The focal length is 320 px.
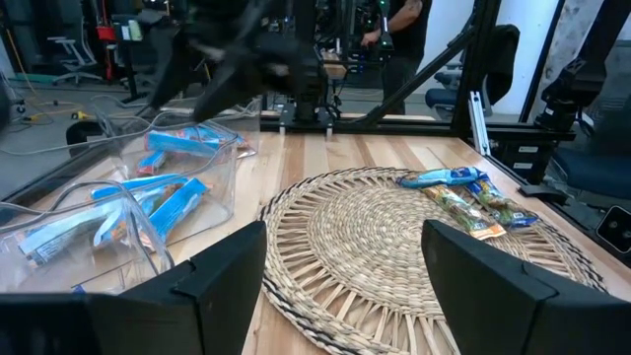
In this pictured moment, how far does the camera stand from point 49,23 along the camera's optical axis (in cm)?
446.6

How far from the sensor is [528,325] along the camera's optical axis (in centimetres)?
6.0

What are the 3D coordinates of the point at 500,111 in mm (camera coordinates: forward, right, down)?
(3223, 1860, -697)

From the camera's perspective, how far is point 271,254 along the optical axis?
13.32 inches

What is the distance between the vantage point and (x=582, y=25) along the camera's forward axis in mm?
2252

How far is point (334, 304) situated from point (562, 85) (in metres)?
0.763

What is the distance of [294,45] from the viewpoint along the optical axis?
27.8cm

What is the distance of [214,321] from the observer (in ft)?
0.218

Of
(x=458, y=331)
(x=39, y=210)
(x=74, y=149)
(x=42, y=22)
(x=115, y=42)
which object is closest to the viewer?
(x=458, y=331)

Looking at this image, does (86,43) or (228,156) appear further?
(86,43)

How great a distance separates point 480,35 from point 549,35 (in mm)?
2701

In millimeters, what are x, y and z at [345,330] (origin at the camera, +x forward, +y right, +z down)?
(256, 23, 121)

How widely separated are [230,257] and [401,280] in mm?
268

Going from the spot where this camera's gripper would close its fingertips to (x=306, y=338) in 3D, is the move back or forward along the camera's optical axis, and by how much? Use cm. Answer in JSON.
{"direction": "forward", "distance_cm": 14.5}

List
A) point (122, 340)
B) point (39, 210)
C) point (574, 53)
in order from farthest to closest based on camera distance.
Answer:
1. point (574, 53)
2. point (39, 210)
3. point (122, 340)

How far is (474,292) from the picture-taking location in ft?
0.251

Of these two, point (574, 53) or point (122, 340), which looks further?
point (574, 53)

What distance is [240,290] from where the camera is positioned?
0.081 m

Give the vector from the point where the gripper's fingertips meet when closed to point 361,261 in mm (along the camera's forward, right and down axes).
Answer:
(225, 36, 66)

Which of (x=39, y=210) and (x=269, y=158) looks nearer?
(x=39, y=210)

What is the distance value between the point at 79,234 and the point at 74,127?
0.373 meters

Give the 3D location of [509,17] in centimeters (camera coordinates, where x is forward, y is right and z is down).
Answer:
(289.5, 175.8, -149.6)

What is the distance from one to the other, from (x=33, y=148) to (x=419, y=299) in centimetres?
348.2

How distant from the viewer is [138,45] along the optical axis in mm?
4132

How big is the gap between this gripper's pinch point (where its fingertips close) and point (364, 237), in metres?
0.272

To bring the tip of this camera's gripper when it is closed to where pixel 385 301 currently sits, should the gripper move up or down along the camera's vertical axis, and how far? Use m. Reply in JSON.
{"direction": "down", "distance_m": 0.090}

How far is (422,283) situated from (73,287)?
32.7 cm
